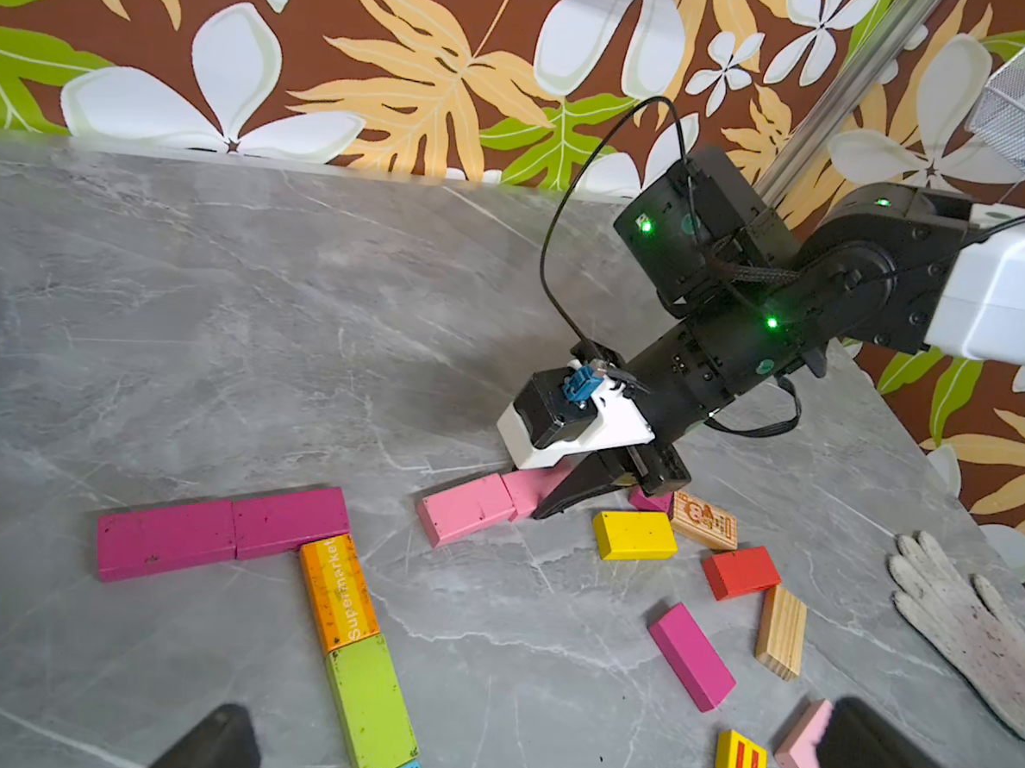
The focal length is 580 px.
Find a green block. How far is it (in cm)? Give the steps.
Location: (376, 722)
Edge pixels: (341, 718), (403, 700)
Span in the image = sqrt((403 - 341)^2 + (718 - 700)^2) = 65 px
Real span ≈ 3.1 cm
Distance from the camera = focal length * real span / span in the image = 580 * 3.1 / 65 = 27.7 cm
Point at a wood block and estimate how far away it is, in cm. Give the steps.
Location: (335, 582)
Edge pixels: (323, 540), (352, 641)
Span in the image = sqrt((352 - 323)^2 + (641 - 540)^2) = 105 px
Real span ≈ 5.5 cm
Distance from the camera = focal length * real span / span in the image = 580 * 5.5 / 105 = 30.4 cm
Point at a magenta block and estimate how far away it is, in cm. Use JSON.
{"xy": [697, 664], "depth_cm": 38.8}
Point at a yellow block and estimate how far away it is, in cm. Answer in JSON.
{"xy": [743, 762], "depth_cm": 36.4}
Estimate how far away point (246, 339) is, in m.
0.399
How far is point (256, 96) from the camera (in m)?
0.494
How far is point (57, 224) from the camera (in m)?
0.387
